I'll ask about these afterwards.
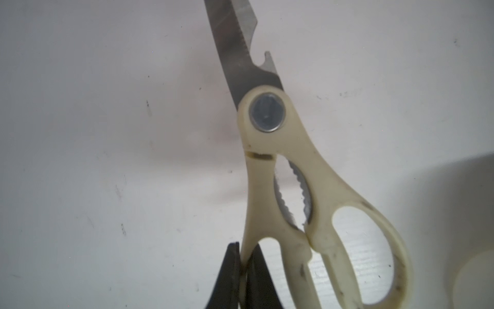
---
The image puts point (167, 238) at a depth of 17.0 cm.
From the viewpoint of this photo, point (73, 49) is 17.8 cm away.
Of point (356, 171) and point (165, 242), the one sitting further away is point (165, 242).
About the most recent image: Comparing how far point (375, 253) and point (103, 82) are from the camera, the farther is point (103, 82).
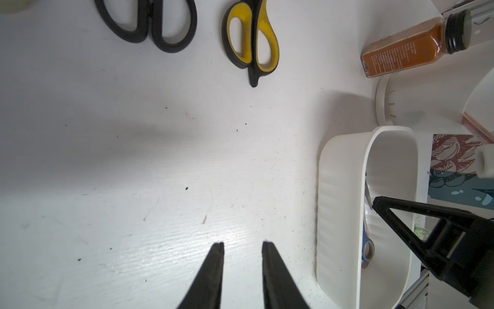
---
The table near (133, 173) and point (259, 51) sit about 16.4 cm from each other.
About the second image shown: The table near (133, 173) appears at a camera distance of 13.6 cm.
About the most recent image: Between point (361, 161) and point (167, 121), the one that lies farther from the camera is point (361, 161).
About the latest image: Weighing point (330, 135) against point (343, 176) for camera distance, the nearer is point (343, 176).
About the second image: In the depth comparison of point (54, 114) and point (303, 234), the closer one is point (54, 114).
